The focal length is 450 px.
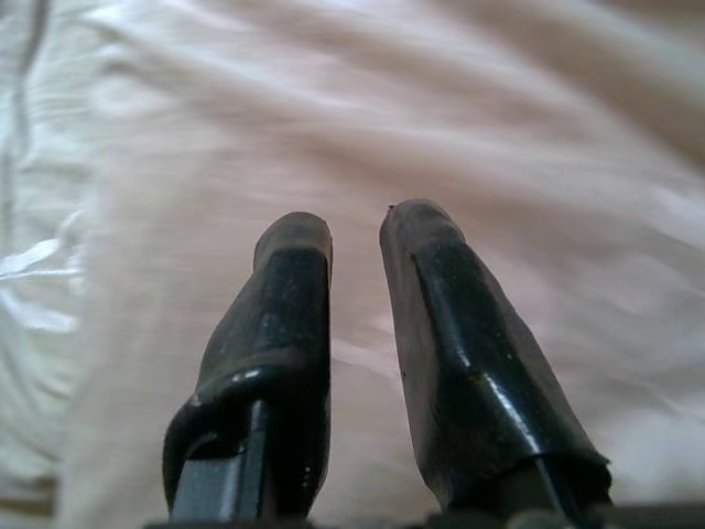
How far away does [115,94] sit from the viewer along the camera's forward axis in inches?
7.79

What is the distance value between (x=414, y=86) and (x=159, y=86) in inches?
4.43

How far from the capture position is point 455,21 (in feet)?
0.534

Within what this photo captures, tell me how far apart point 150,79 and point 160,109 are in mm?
15

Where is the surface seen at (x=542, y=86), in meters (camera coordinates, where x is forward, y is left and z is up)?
(0.160, -0.070, 0.064)

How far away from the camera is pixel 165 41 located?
0.628 feet

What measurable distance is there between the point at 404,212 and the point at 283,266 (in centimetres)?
3.3

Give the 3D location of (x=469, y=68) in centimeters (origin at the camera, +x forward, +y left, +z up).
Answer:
(16.3, -4.4, 7.2)

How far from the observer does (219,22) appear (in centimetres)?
18.5

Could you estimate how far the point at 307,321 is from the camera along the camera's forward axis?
0.196ft

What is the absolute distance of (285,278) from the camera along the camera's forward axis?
0.212 feet

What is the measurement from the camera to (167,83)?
0.623 feet

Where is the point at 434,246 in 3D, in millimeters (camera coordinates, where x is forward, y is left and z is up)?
(70, -13, 2)

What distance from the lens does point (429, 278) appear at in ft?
0.214

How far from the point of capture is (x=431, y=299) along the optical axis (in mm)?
63
